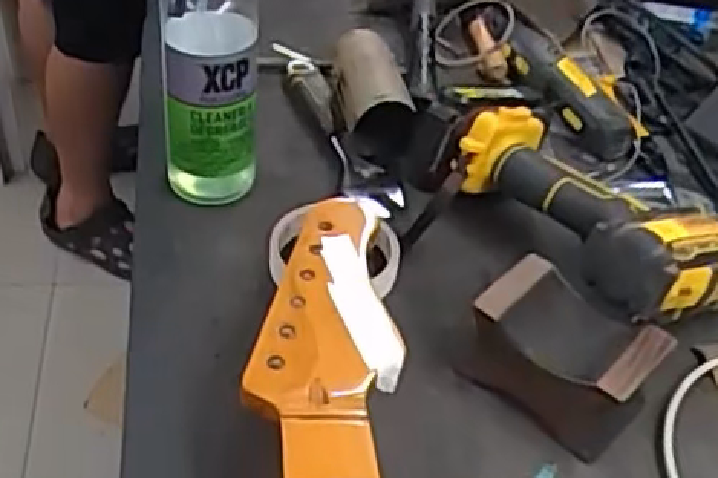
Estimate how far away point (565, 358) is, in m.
0.502
